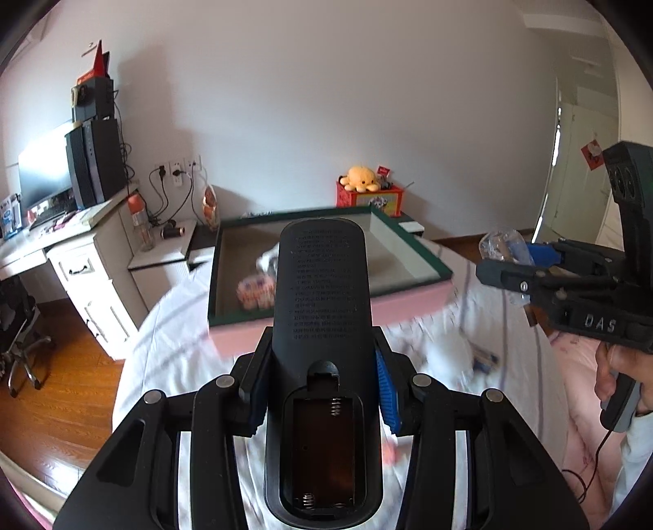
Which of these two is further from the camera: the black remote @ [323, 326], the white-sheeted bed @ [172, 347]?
The white-sheeted bed.
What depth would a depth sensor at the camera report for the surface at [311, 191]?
Approximately 137.6 centimetres.
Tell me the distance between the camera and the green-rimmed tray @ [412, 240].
Approximately 35.4 centimetres.
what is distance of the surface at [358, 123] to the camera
Approximately 123.0 centimetres.
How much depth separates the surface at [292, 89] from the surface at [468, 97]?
Approximately 23.4 centimetres.
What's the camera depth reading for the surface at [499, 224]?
Approximately 205.7 centimetres.
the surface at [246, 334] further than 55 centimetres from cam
Nope.
